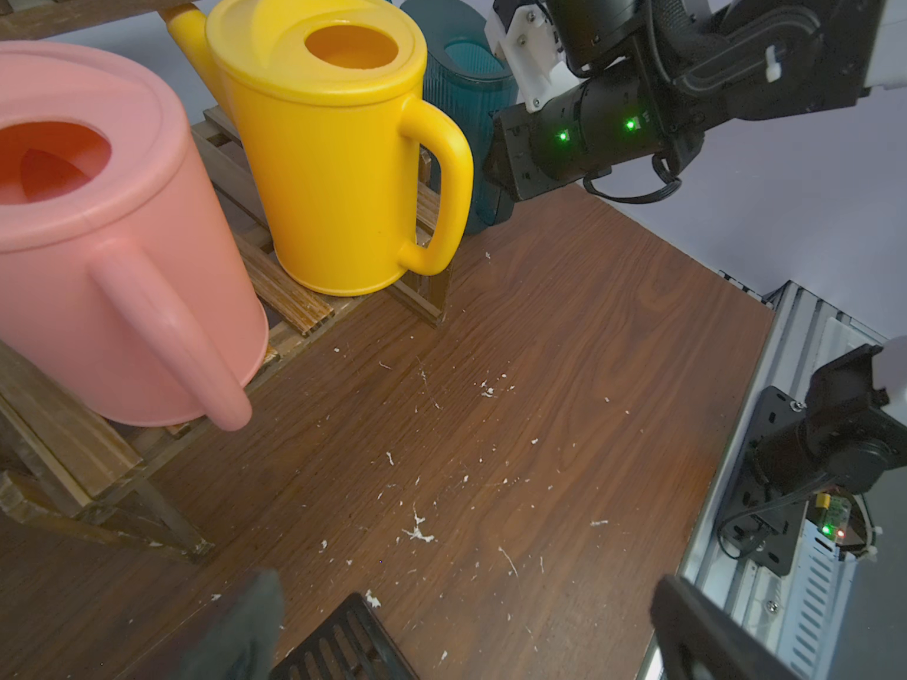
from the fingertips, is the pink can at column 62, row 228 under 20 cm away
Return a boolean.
True

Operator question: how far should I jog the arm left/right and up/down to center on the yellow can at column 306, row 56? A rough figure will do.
Move 7 cm to the left and 12 cm up.

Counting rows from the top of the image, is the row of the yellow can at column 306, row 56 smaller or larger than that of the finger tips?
The row number is smaller for the yellow can at column 306, row 56.

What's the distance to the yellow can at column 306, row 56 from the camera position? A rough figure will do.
18 cm or so.

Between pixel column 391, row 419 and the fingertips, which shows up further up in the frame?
In the frame, pixel column 391, row 419 appears further up.

